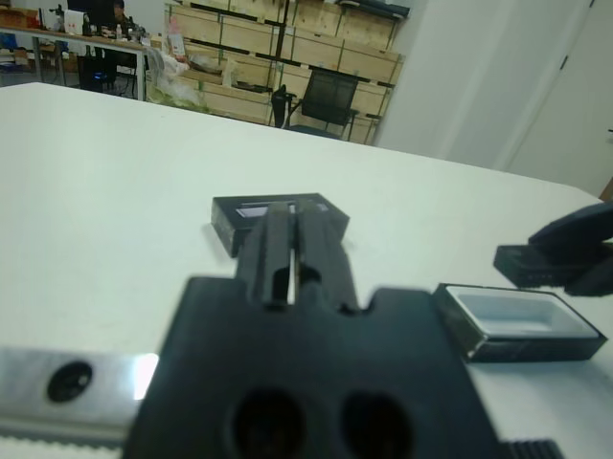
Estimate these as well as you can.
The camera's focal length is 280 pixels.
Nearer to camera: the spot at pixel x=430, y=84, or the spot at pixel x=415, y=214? spot at pixel x=415, y=214
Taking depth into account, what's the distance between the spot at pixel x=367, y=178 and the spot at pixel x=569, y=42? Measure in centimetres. 291.8
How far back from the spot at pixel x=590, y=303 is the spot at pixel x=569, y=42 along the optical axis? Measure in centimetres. 179.5
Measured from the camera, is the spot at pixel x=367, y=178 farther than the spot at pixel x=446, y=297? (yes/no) yes
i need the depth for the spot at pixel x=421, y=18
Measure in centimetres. 215.7
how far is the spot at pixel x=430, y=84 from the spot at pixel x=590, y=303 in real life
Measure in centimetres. 258.8
